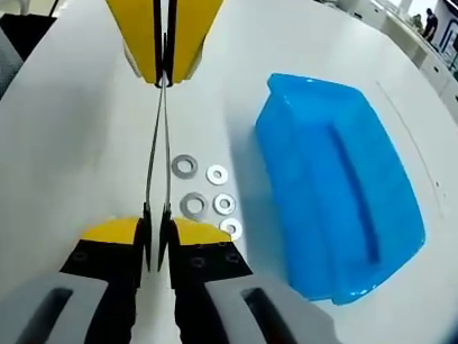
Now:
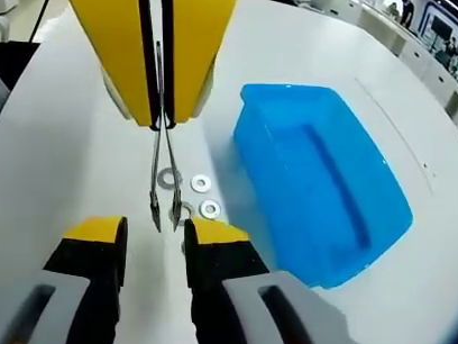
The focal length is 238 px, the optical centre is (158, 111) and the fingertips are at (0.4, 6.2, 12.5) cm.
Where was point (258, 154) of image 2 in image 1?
[279, 149]
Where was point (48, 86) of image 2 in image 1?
[64, 58]
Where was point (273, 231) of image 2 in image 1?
[287, 235]
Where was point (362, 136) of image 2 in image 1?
[384, 142]
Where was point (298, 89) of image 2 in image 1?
[325, 85]
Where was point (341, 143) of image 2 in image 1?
[363, 147]
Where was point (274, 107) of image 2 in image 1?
[300, 100]
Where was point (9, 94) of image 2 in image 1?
[22, 65]
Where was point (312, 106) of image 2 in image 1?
[337, 104]
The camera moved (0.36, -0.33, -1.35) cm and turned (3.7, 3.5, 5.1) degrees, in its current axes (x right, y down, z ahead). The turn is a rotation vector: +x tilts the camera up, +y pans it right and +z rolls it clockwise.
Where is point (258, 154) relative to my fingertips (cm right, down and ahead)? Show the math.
Same point in image 1: (279, 149)
Lens distortion: too large to triangulate
Depth by eye ≈ 16.6 cm
Right of the camera ≈ 7.6 cm
Down from the camera ≈ 3.2 cm
Offset = (right, down, depth) - fingertips = (7.6, 3.2, 16.6) - (0.4, 6.2, 12.5) = (7.2, -3.0, 4.1) cm
Between the fingers? no
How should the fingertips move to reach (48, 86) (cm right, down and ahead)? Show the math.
Same point in image 1: (64, 58)
Lens distortion: too large to triangulate
Depth by eye ≈ 25.3 cm
Right of the camera ≈ -12.7 cm
Down from the camera ≈ -3.0 cm
Offset = (right, down, depth) - fingertips = (-12.7, -3.0, 25.3) - (0.4, 6.2, 12.5) = (-13.1, -9.2, 12.8) cm
Between the fingers? no
